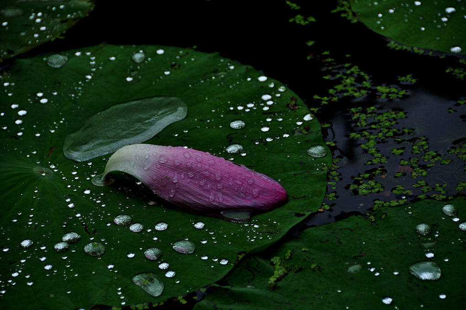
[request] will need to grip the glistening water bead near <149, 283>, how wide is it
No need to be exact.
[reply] Approximately 11 mm.
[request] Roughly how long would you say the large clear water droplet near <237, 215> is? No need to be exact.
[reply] Approximately 17 mm.
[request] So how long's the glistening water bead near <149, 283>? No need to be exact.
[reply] Approximately 17 mm.
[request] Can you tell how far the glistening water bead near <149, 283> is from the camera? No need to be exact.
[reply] Approximately 322 mm.
